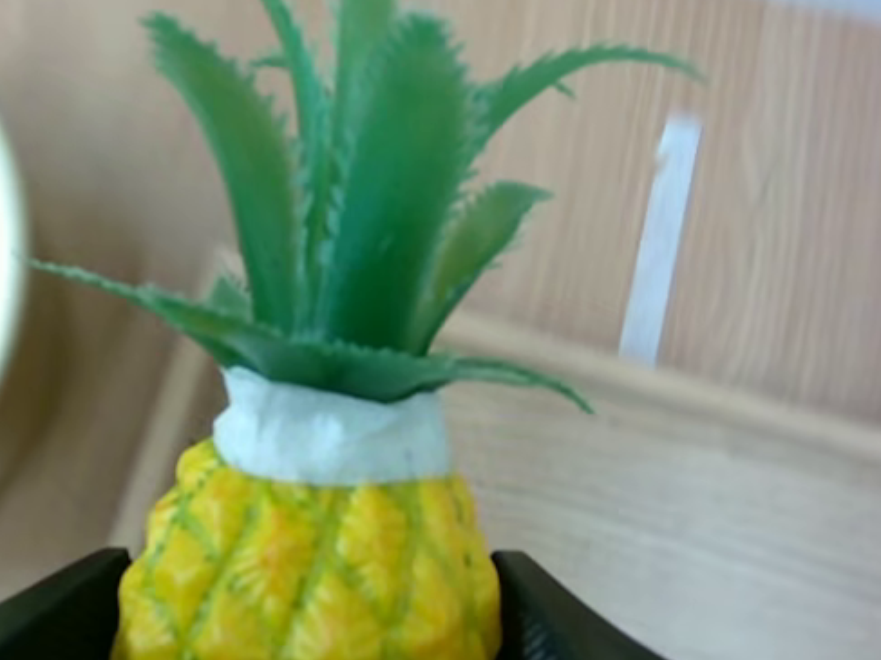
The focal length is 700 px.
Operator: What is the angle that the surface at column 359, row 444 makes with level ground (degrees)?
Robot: 17 degrees.
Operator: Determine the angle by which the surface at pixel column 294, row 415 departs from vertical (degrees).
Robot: 81 degrees.
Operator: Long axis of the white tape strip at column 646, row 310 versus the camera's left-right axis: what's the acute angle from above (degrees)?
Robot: 76 degrees.
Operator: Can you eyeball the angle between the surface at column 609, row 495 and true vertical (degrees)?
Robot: 89 degrees.
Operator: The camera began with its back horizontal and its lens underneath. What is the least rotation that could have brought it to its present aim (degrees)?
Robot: 17 degrees.
